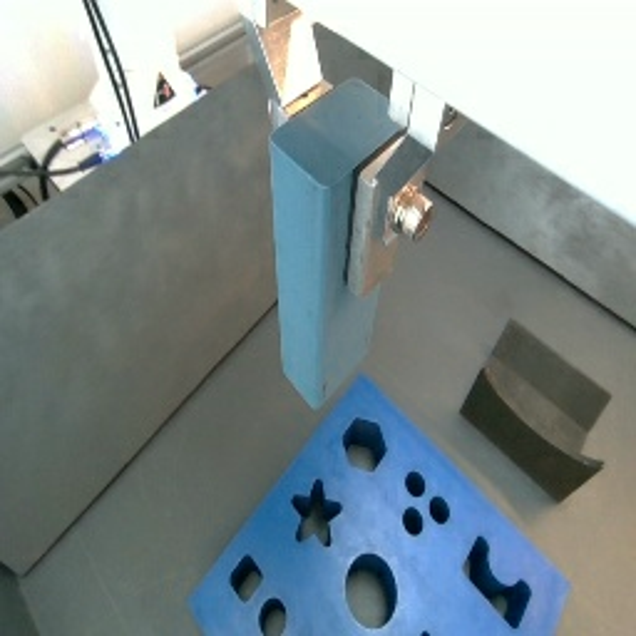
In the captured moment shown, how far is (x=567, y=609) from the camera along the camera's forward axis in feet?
1.170

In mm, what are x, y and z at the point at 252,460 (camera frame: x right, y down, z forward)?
(-63, 114, 422)

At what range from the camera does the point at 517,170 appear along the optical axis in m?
0.558

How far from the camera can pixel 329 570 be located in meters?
0.327

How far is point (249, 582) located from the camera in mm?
358

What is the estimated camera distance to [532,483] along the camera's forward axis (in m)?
0.410

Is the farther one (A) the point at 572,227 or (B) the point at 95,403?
(A) the point at 572,227

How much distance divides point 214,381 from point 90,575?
7.40 inches

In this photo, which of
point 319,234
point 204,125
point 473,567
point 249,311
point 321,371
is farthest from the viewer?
point 249,311

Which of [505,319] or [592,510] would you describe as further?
[505,319]

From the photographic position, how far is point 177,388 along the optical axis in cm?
44.3

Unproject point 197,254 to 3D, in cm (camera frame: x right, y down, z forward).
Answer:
(-13.1, -5.8, 45.1)

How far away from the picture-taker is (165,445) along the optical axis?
1.407ft

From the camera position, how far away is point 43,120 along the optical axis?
744 millimetres

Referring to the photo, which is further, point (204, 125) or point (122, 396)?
point (204, 125)

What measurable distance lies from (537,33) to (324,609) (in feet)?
1.080

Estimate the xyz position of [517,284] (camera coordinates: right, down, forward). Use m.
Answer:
(0.288, -0.038, 0.537)

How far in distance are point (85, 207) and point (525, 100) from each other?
16.46 inches

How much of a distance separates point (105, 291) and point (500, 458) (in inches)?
17.36

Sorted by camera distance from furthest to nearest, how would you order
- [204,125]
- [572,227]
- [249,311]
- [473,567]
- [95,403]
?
[572,227] → [249,311] → [204,125] → [95,403] → [473,567]

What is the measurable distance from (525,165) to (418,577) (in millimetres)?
455

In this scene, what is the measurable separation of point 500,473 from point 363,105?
384 mm

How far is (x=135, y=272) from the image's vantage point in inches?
16.25
